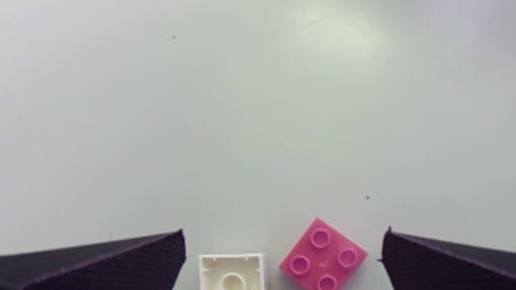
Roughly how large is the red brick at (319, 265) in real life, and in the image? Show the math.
True size ≈ 3.1 cm
Edge pixels: (303, 287), (343, 234)
Size in pixels = √((343 - 303)² + (287 - 234)²) = 66 px
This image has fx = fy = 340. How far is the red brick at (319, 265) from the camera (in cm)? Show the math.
Depth = focal length × true size / size in pixels = 340 × 3.1 / 66 = 16.0 cm
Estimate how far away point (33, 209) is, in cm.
19.5
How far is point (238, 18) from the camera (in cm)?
21.8
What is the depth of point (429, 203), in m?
0.171
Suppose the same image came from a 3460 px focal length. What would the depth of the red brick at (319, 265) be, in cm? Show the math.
Depth = focal length × true size / size in pixels = 3460 × 3.1 / 66 = 162.5 cm
